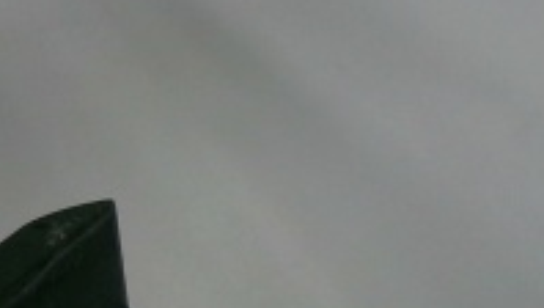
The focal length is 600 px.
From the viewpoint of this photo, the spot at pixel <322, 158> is 21.4 centimetres away.
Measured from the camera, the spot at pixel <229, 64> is 26.2 centimetres away.
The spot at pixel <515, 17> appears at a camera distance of 24.4 centimetres.
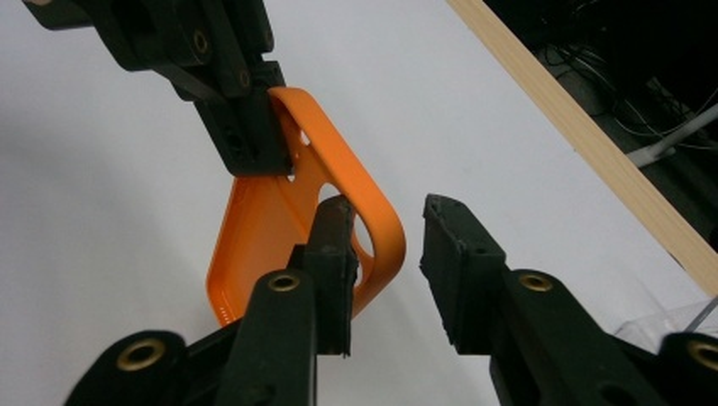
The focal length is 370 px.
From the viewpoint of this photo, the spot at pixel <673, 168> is 148.0 centimetres away.
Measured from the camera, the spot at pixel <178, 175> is 27.3 centimetres away.
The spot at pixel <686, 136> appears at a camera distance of 133.4 centimetres.
